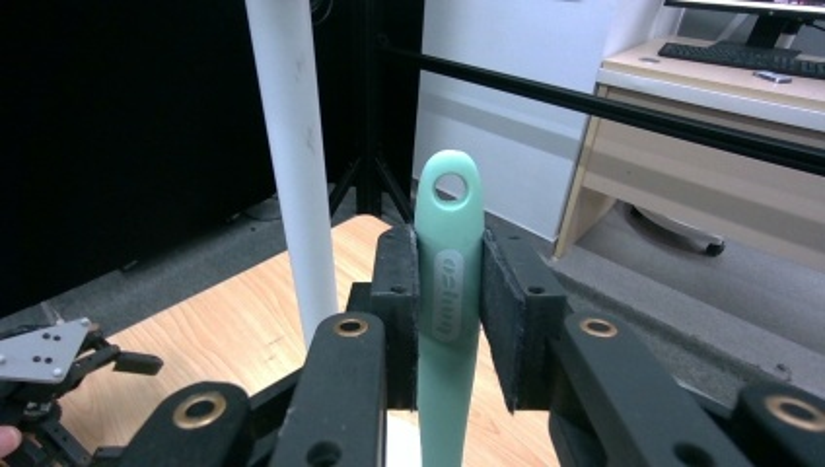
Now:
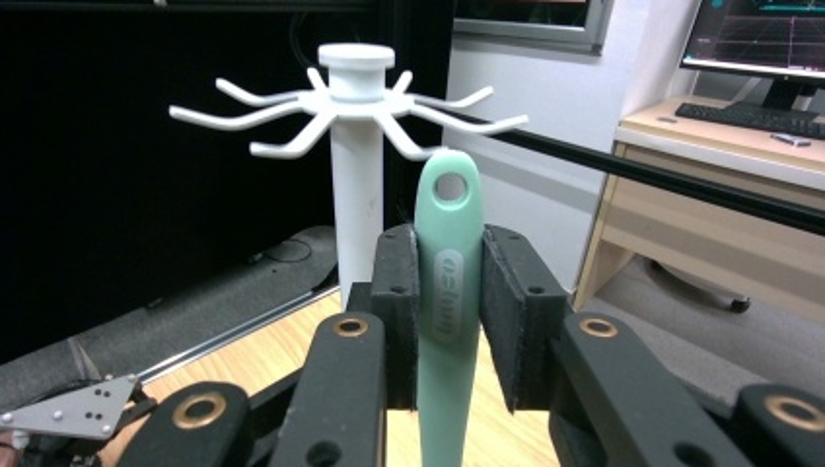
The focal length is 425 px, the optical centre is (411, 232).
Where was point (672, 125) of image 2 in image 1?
[655, 65]
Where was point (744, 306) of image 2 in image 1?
[718, 249]
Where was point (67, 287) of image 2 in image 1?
[32, 250]
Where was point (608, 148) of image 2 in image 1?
[590, 90]
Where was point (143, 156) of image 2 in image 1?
[100, 109]
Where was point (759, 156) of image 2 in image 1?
[741, 94]
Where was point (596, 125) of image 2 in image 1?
[578, 67]
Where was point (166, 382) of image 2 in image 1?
[135, 334]
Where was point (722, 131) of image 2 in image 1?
[705, 70]
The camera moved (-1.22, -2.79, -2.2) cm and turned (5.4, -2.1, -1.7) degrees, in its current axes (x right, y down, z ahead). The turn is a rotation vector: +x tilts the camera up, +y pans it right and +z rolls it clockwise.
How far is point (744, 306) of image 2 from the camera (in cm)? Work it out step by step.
Same point in image 1: (718, 249)
Lens distortion: small
With the camera's turn undone = (718, 249) rotated by (-5.4, 2.1, 1.7) degrees = (744, 300)
Shift in y = 300 - 306 = -6 px, too small to triangulate
Depth by eye ~ 167.1 cm
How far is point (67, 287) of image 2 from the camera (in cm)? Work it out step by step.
Same point in image 1: (32, 250)
Lens distortion: small
With the camera's turn undone = (32, 250) rotated by (-5.4, 2.1, 1.7) degrees = (56, 278)
Shift in x = 56 - 67 = -11 px
Pixels from centre = 56 - 411 = -355 px
Depth = (focal length * move right - pixels from centre * move ahead) / shift = (425 * (-1.22) - (-355) * (-2.2)) / (-11) = (-518.5 - 781) / (-11) = -1299.5 / (-11) = 118.1 cm
